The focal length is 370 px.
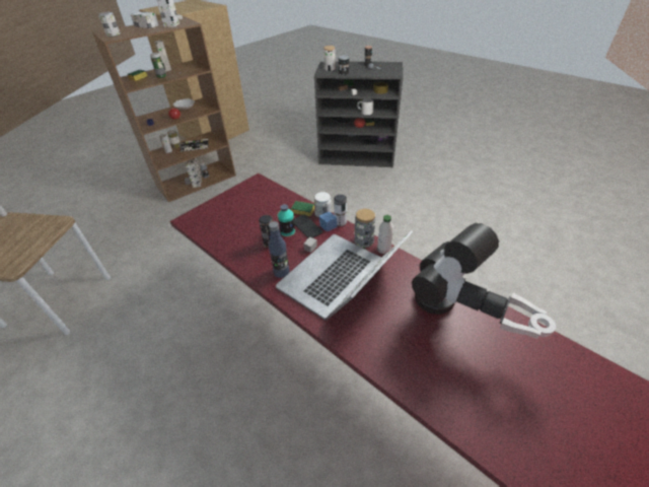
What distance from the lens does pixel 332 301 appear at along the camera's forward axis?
4.095 feet

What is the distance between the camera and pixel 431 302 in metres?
1.067

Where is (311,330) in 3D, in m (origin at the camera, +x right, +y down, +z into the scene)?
(-0.041, 0.279, 1.184)

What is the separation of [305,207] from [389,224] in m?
0.430

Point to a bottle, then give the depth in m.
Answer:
[385, 234], 1.360 m

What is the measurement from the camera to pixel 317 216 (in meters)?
1.595

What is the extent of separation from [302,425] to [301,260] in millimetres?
717

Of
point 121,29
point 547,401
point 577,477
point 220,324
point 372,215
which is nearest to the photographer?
point 577,477

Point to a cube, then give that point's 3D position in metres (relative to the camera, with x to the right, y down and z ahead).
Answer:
[328,221], at (0.014, -0.089, 1.499)

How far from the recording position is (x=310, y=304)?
1.243 meters

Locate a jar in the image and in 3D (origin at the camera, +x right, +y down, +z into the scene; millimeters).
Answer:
[364,227], at (150, -59, 1378)

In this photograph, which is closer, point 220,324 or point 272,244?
point 272,244

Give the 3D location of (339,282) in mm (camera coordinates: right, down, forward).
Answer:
(52, 139, 1310)

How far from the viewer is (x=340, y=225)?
154.7 centimetres

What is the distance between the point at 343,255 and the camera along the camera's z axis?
141.1cm

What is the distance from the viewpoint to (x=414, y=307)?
1.234 m

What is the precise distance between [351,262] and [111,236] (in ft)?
6.252

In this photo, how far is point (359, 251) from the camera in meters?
1.425

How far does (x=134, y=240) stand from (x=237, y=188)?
1103 mm
